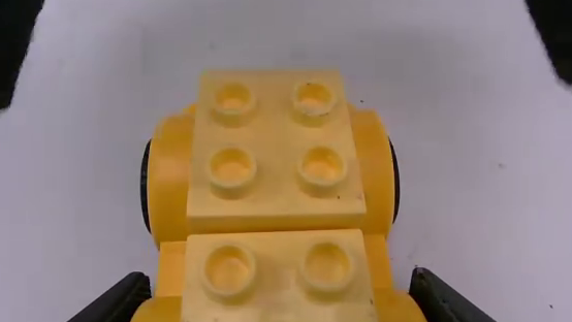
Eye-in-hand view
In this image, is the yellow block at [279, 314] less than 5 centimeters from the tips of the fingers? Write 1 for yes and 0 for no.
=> 1
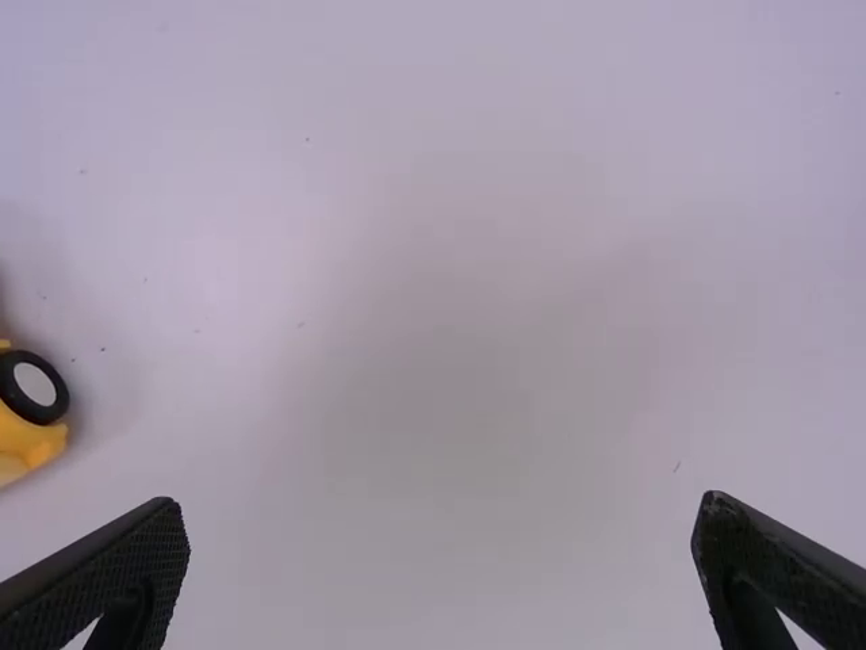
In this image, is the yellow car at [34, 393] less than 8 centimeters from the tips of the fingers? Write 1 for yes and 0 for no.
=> 0
